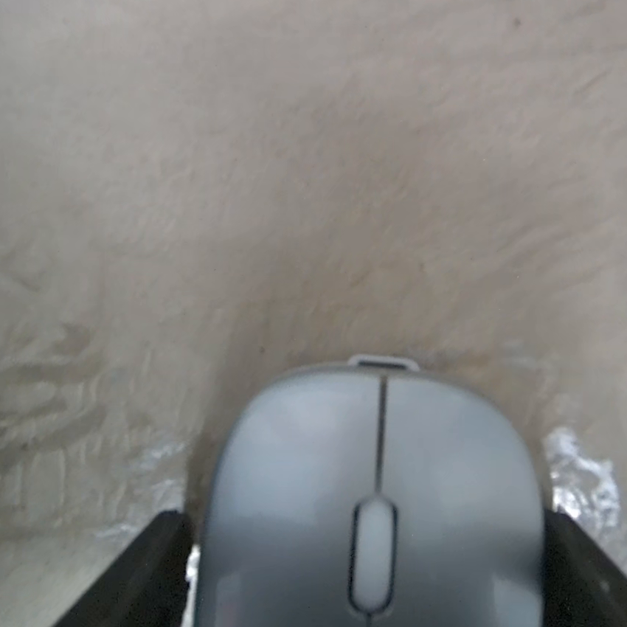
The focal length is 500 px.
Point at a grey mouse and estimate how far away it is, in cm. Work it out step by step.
Location: (372, 560)
Edges: (203, 532), (543, 532)
Size in the image = 543 − 203 = 340 px
Real size ≈ 5.4 cm
Depth = focal length × real size ÷ size in the image = 500 × 5.4 ÷ 340 = 7.9 cm
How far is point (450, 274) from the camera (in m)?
0.092
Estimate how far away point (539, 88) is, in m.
0.087
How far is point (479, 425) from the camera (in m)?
0.082
